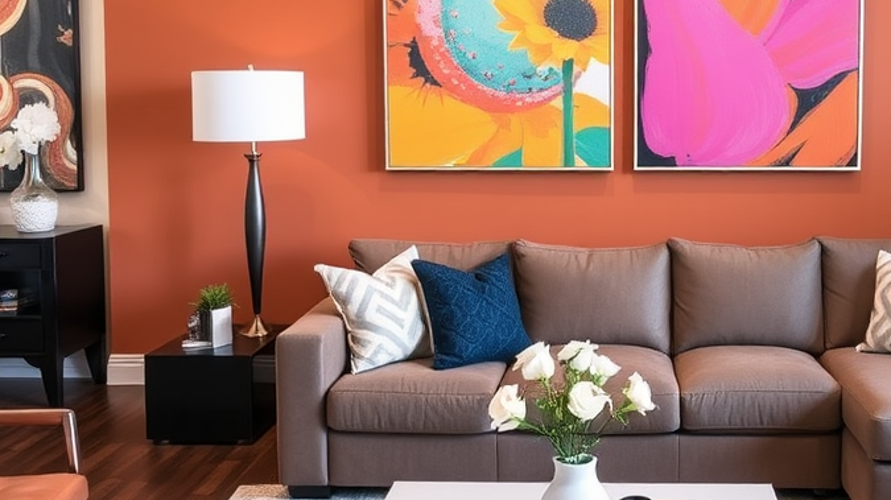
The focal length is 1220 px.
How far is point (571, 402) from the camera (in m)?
2.79
